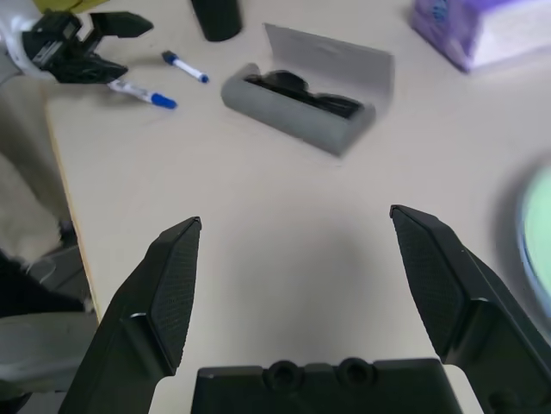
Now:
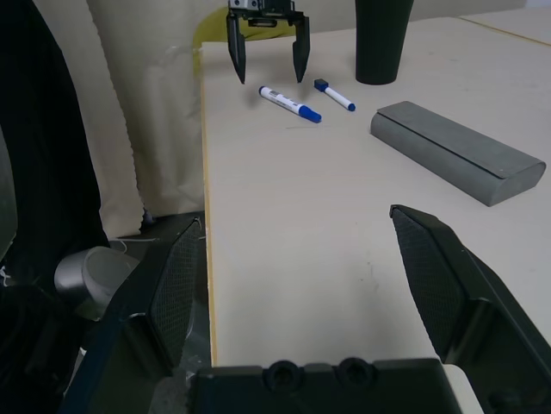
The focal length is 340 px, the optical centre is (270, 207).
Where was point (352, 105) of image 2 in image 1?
[205, 76]
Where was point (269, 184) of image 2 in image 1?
[135, 199]
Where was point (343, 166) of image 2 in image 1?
[203, 153]
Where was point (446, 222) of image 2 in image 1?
[303, 188]
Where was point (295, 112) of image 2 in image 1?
[148, 101]
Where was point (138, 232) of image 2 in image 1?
[60, 244]
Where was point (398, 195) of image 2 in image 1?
[258, 171]
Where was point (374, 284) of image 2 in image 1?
[247, 278]
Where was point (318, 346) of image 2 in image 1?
[207, 360]
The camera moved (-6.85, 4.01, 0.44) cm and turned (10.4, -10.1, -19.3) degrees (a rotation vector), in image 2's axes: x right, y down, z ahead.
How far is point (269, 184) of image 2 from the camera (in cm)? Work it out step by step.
Same point in image 1: (135, 199)
Lens distortion: small
Without the rotation = (135, 199) rotated by (-10.4, 10.1, 19.3) degrees = (199, 226)
Disparity in x = 199 - 269 = -70 px
Pixels from centre = 199 - 270 = -71 px
Depth = (focal length * move right - pixels from centre * move ahead) / disparity = (340 * (-6.85) - (-71) * 0.44) / (-70) = (-2329 - (-31.24)) / (-70) = -2297.76 / (-70) = 32.8 cm
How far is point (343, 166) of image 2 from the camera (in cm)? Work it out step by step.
Same point in image 1: (203, 153)
Lens distortion: small
Without the rotation = (203, 153) rotated by (-10.4, 10.1, 19.3) degrees = (274, 206)
Disparity in x = 274 - 343 = -69 px
Pixels from centre = 274 - 270 = 4 px
Depth = (focal length * move right - pixels from centre * move ahead) / disparity = (340 * (-6.85) - 4 * 0.44) / (-69) = (-2329 - 1.76) / (-69) = -2330.76 / (-69) = 33.8 cm
